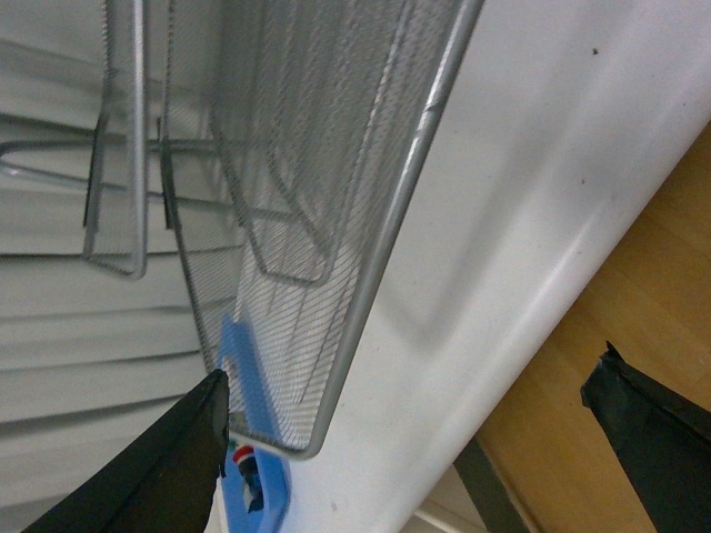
<question>What's the distance to the spot at (x=379, y=503) from the camera position? Use centimetres. Just the number.</question>
<answer>32.8</answer>
<question>Report the depth value at the spot at (x=444, y=451). Use centimetres. Just the number.</question>
<answer>26.3</answer>
<question>I'd like to know how much farther the spot at (x=100, y=98) is than the spot at (x=691, y=452) from where the camera is. Use centimetres. Just the number.</question>
<answer>40.0</answer>
<question>How far off is the spot at (x=163, y=46) from whoever took this picture? Use centimetres. Just the number.</question>
<answer>47.3</answer>
<question>Tell me the distance from the camera to the spot at (x=430, y=249). Use centimetres. Just the number.</question>
<answer>26.8</answer>
<question>depth from camera for the spot at (x=77, y=509)
Use centimetres. Just the number.</question>
<answer>6.2</answer>
